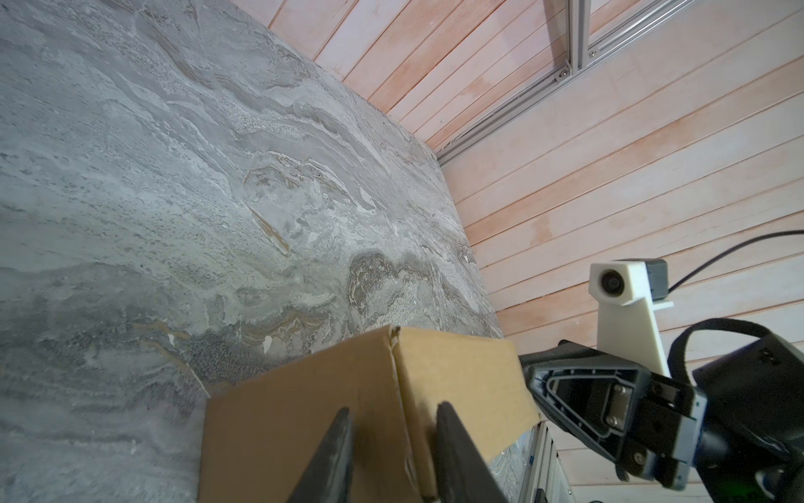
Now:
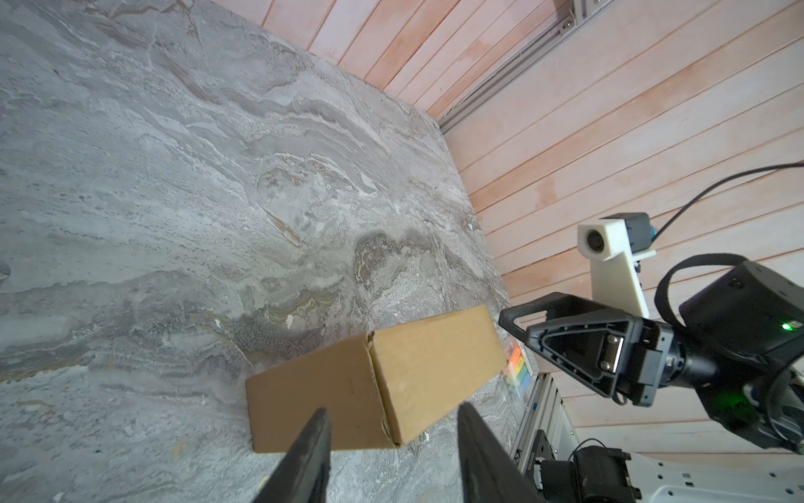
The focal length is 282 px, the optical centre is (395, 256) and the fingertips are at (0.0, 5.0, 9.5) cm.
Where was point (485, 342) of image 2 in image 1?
[517, 384]
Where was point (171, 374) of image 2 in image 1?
[89, 408]
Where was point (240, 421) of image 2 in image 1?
[184, 480]
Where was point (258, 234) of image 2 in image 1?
[239, 235]
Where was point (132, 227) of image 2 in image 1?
[70, 203]
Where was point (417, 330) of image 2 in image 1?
[448, 343]
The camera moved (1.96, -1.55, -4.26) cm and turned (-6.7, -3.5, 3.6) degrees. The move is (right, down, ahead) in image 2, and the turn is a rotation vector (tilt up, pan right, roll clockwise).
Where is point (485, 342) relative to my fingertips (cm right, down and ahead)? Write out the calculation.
Match in image 1: (517, 384)
Lens distortion: small
Corrected for the turn = (517, 384) rotated by (6.7, 3.5, -3.6) degrees = (539, 341)
Parallax in x = 539 − 485 = 54 px
Pixels from centre = 539 − 395 = 144 px
Depth = (focal length × move right − pixels from centre × move ahead) ÷ parallax = (282 × 1.96 − 144 × (-4.26)) ÷ 54 = (552.72 − (-613.44)) ÷ 54 = 1166.16 ÷ 54 = 21.6 cm
Right of the camera ≈ 7.0 cm
Down from the camera ≈ 6.2 cm
Offset = (right, down, depth) − fingertips = (7.0, 6.2, 21.6) − (0.0, 5.0, 9.5) = (7.0, 1.2, 12.1) cm
Would closing now pinch that exact spot? no
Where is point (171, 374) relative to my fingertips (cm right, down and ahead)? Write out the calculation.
Match in image 1: (89, 408)
Lens distortion: small, but non-square pixels can throw off triangulation
Estimated depth ≈ 19.5 cm
Right of the camera ≈ -15.5 cm
Down from the camera ≈ 7.6 cm
Offset = (right, down, depth) − fingertips = (-15.5, 7.6, 19.5) − (0.0, 5.0, 9.5) = (-15.5, 2.6, 10.0) cm
Would closing now pinch that exact spot? no
